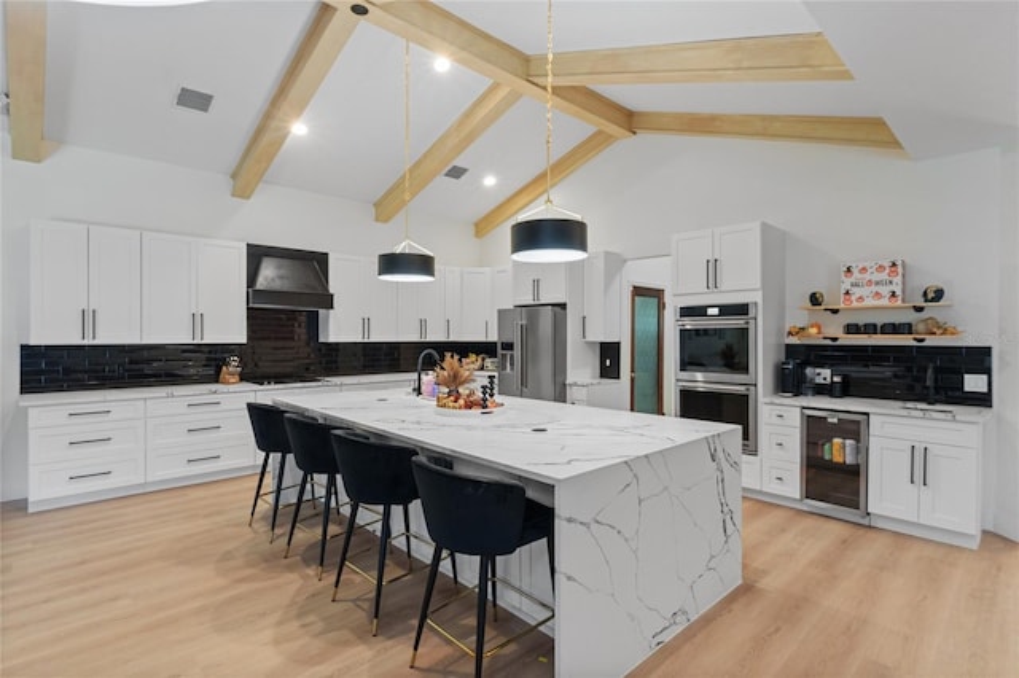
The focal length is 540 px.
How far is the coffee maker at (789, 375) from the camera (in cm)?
457.4
